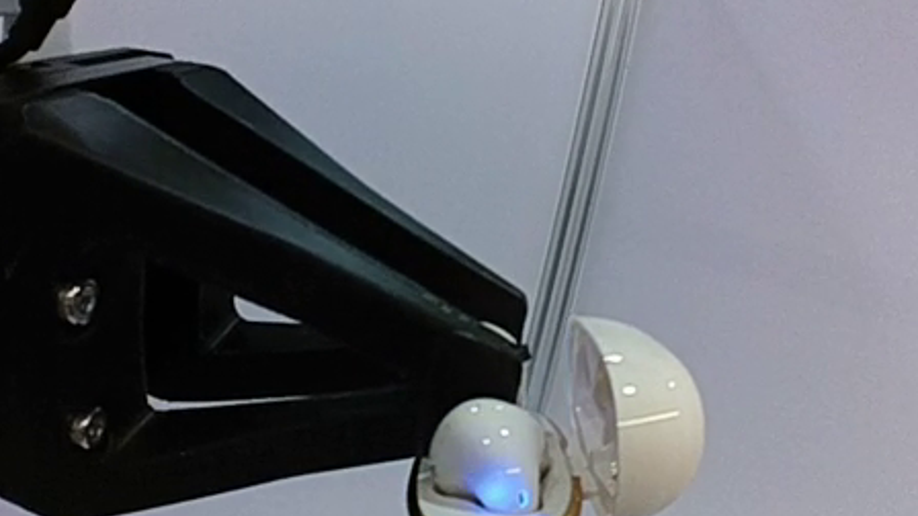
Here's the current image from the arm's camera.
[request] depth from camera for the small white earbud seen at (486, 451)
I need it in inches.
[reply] About 3.1 inches from the camera.
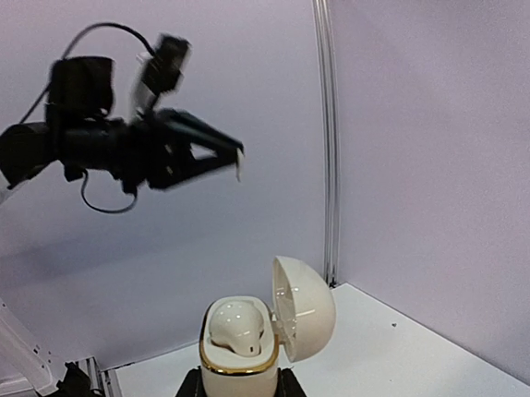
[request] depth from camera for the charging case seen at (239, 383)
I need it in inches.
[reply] About 2.9 inches from the camera.
